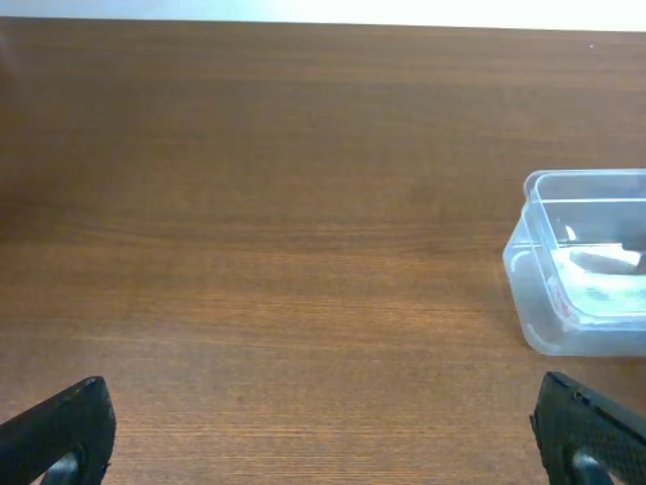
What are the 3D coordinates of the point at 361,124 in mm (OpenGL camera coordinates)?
(47, 145, -538)

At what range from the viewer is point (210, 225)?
0.45 metres

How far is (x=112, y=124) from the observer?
531 mm

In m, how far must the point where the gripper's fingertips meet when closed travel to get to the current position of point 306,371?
0.28

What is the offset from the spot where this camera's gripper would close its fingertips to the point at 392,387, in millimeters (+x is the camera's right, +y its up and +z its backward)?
(56, -84, -260)

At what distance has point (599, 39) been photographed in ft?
2.15

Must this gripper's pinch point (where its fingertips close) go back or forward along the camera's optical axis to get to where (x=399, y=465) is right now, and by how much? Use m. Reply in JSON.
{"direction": "forward", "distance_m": 0.228}

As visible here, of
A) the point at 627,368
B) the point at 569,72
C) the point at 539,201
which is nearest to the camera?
the point at 539,201

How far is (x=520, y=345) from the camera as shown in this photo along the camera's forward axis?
37.7cm

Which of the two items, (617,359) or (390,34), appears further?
(390,34)

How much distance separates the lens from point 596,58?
627 mm

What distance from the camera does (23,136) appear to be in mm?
518

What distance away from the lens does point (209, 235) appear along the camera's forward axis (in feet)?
1.44

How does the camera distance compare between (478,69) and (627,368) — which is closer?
(627,368)

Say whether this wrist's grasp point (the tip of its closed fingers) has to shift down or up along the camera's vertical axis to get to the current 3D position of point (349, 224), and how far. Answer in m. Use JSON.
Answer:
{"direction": "up", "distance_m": 0.053}

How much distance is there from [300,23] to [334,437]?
58.8 cm

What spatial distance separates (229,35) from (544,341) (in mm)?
578

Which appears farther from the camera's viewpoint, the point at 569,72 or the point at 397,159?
the point at 569,72

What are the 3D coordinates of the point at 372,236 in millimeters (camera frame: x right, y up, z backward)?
(50, 6, -441)

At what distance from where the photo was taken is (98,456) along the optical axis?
0.296ft

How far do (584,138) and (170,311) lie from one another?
51.7 centimetres

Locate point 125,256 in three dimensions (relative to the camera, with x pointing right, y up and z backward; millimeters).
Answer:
(-190, -14, -424)

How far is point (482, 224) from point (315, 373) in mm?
233

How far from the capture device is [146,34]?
25.38 inches

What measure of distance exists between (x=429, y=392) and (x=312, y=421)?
0.10m

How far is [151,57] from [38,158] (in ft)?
0.71

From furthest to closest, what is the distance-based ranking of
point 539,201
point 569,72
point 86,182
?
1. point 569,72
2. point 86,182
3. point 539,201
